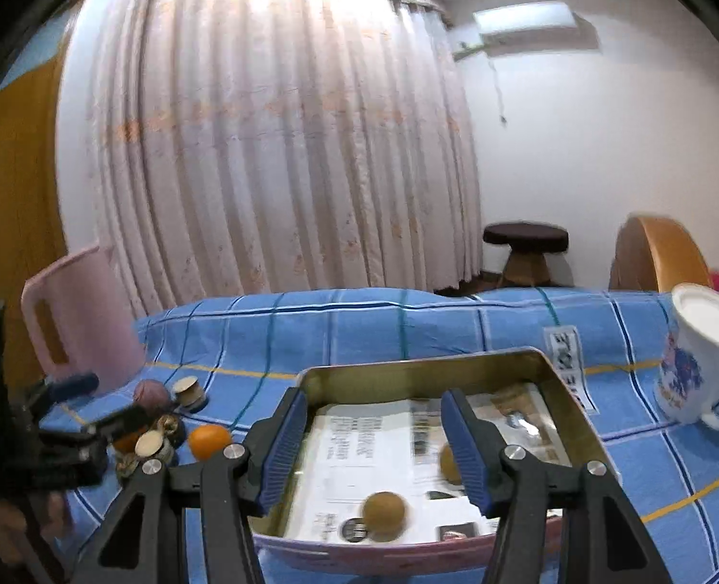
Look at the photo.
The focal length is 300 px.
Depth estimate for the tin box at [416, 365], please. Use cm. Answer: About 22.4 centimeters
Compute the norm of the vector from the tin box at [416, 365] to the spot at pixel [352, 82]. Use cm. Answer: About 152.7 centimeters
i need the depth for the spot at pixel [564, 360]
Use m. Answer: About 0.217 meters
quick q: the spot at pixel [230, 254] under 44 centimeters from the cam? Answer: No
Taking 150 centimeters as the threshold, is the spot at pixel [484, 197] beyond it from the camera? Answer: Yes
